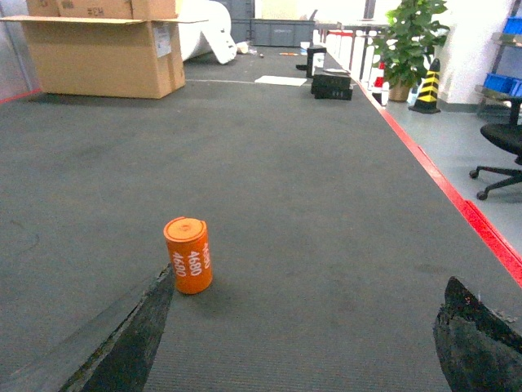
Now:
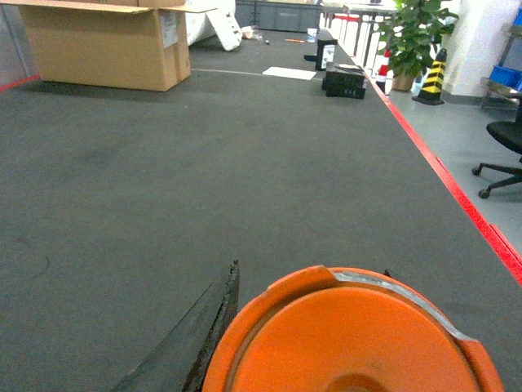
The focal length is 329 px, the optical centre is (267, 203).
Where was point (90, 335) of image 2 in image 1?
[72, 296]
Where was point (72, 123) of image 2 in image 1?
[69, 127]
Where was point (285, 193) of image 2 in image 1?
[267, 179]
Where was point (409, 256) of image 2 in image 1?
[383, 228]
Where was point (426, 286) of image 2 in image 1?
[398, 251]
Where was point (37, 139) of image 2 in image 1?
[35, 140]
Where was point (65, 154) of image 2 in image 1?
[61, 152]
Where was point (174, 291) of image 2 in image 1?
[154, 259]
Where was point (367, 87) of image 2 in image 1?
[355, 89]
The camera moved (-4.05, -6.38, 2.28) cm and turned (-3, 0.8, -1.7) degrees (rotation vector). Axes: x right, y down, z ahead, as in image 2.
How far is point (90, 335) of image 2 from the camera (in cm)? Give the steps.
In image 1: (72, 296)
Lens distortion: small
Corrected for the turn = (72, 296) rotated by (3, -0.8, 1.7) degrees = (66, 273)
Shift in y = 273 − 335 = -62 px
Pixels from centre = 273 − 203 = 70 px
Depth = (focal length × move down − pixels from centre × move ahead) / shift = (329 × (-6.38) − 70 × 2.28) / (-62) = (-2099.02 − 159.6) / (-62) = -2258.62 / (-62) = 36.4 cm
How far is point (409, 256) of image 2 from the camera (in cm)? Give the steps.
In image 1: (383, 228)
Lens distortion: small
Corrected for the turn = (383, 228) rotated by (3, -0.8, 1.7) degrees = (377, 214)
Shift in y = 214 − 256 = -42 px
Pixels from centre = 214 − 203 = 11 px
Depth = (focal length × move down − pixels from centre × move ahead) / shift = (329 × (-6.38) − 11 × 2.28) / (-42) = (-2099.02 − 25.08) / (-42) = -2124.1 / (-42) = 50.6 cm
